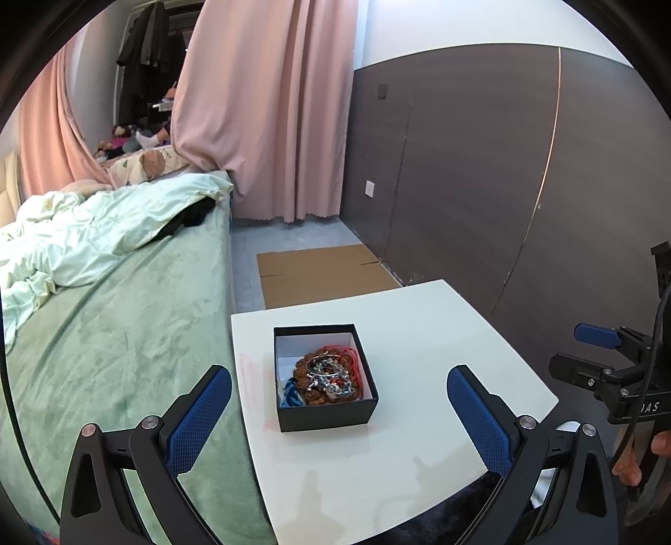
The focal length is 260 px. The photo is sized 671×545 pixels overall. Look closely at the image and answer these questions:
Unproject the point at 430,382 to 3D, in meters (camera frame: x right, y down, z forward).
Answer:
(0.131, 0.129, 0.335)

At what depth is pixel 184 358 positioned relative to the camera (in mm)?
322

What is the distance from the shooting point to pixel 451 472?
0.222 meters

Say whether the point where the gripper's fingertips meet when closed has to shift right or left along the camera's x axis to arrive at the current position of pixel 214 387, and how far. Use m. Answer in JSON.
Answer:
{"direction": "left", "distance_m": 0.049}

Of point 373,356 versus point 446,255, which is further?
point 446,255

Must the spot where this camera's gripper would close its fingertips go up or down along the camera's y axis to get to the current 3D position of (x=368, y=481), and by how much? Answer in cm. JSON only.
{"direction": "down", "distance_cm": 16.7}

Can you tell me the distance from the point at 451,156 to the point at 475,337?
0.778m

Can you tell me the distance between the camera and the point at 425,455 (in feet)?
0.804

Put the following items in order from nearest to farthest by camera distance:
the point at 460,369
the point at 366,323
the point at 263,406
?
1. the point at 460,369
2. the point at 263,406
3. the point at 366,323

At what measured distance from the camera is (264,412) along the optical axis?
0.907ft

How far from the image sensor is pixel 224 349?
14.04 inches

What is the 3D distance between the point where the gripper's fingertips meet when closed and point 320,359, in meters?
0.204

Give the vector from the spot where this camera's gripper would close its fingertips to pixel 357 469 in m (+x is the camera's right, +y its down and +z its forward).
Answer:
(0.022, 0.157, 0.100)

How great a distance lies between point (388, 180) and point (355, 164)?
424 mm

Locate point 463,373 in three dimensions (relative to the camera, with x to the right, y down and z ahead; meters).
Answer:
(0.053, 0.035, 0.096)

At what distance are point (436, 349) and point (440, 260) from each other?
72.9cm

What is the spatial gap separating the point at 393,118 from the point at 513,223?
869 mm

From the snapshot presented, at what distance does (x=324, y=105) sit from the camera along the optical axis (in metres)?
1.355

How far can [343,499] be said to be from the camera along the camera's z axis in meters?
0.200

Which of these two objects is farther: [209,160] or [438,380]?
[209,160]

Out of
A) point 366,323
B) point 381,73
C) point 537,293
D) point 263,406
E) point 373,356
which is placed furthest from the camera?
point 381,73

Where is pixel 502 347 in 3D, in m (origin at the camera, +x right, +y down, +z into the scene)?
(0.294, 0.100, 0.387)

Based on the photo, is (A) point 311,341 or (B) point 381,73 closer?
(A) point 311,341

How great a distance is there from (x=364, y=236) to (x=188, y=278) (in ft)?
4.258

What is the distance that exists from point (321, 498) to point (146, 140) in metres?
2.270

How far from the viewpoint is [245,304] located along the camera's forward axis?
1100 millimetres

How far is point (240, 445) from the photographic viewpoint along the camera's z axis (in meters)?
0.241
